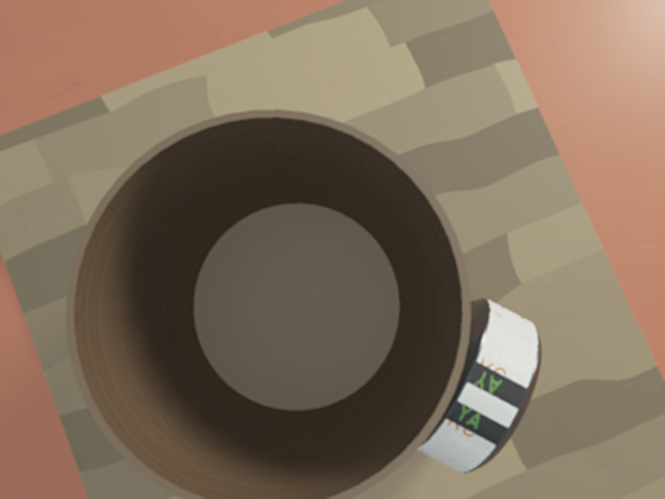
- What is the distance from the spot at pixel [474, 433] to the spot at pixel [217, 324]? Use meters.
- 0.16 meters
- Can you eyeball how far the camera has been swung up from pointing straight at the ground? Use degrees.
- 6 deg
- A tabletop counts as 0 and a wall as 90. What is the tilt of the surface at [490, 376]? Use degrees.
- 10 deg
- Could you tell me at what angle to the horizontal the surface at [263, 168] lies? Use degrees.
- 89 deg
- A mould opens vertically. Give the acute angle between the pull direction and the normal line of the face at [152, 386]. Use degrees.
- 89 deg
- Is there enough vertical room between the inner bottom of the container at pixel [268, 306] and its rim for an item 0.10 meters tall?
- Yes
